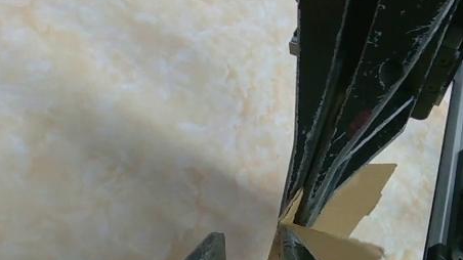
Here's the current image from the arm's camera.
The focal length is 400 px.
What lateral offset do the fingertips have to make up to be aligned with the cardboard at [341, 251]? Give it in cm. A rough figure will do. right by 4 cm
